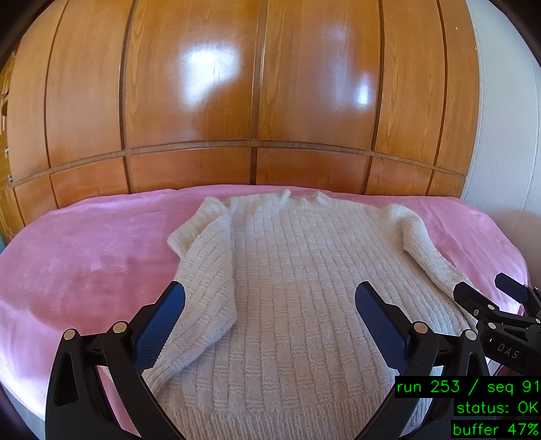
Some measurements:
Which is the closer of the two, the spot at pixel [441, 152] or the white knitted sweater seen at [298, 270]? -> the white knitted sweater seen at [298, 270]
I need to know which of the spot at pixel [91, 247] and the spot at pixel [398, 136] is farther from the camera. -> the spot at pixel [398, 136]
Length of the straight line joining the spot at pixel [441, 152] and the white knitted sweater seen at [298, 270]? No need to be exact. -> approx. 0.89 metres
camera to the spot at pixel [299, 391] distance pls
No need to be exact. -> approx. 0.15 metres
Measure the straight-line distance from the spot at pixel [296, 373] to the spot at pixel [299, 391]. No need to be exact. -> approx. 0.02 metres
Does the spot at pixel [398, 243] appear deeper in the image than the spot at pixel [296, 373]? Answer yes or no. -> yes
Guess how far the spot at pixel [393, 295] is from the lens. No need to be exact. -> approx. 0.25 metres
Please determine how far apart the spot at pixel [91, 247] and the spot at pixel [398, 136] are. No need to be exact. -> approx. 0.93 metres
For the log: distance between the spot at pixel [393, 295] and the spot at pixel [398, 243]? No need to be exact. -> approx. 0.17 metres
